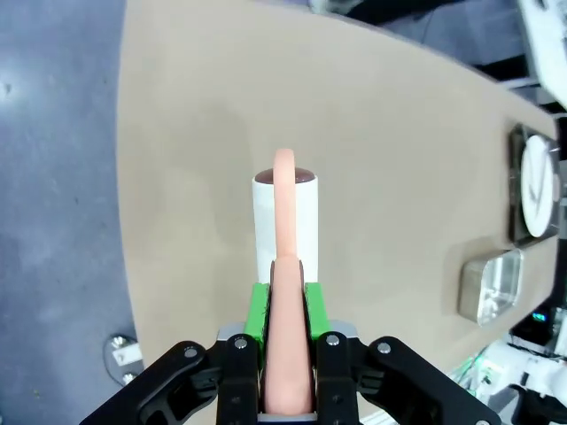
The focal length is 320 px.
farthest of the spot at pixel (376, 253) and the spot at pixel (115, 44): spot at pixel (115, 44)
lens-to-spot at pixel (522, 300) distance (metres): 0.675
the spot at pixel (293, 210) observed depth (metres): 0.158
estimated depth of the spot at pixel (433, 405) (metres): 0.075
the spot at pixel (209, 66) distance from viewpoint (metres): 0.303
